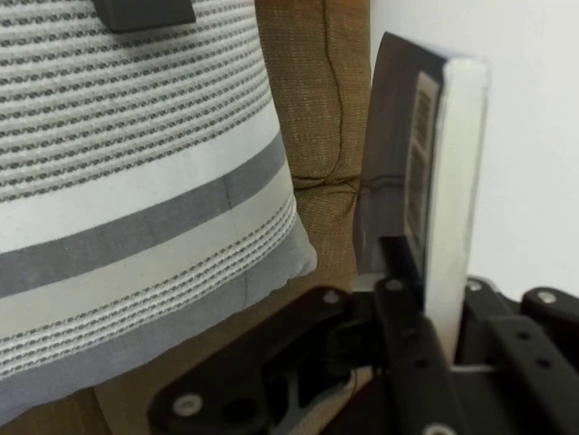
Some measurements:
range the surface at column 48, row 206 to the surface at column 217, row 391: 0.175 m
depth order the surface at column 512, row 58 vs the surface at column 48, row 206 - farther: the surface at column 512, row 58
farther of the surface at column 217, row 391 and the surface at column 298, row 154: the surface at column 298, row 154
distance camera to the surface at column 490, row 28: 0.575 m
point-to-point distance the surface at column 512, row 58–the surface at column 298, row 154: 0.318 m
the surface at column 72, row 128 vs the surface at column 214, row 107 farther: the surface at column 214, row 107
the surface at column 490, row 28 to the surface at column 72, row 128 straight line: 0.557 m
